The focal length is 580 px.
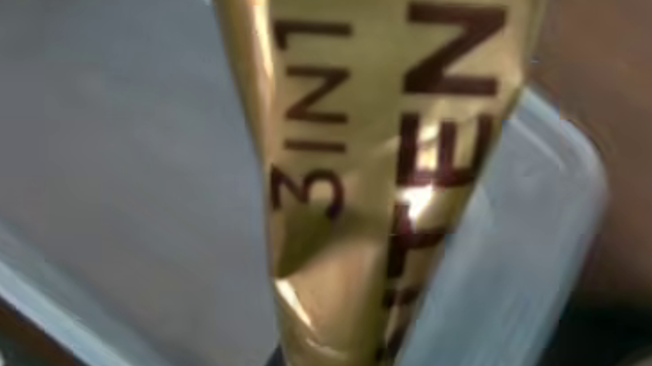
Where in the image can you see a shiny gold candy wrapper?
(383, 102)

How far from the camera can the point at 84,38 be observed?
1.009ft

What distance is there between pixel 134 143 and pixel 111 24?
0.231ft

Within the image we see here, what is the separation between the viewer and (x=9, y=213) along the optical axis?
0.906 feet

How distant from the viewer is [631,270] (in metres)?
0.360

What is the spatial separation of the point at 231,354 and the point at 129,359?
47mm

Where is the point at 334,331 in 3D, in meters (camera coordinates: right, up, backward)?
(0.001, -0.016, -0.064)

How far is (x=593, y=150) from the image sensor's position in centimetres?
37.8

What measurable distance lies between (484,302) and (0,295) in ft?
0.804

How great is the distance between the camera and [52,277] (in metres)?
0.273

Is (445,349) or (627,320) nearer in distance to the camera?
(445,349)

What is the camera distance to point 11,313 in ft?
0.867

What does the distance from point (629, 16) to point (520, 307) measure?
242 millimetres

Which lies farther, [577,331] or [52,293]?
[577,331]

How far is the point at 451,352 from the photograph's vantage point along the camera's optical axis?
314 mm

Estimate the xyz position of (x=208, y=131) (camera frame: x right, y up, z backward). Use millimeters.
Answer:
(-63, 28, -311)

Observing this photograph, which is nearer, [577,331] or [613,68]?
[577,331]

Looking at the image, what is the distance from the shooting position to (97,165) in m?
0.292
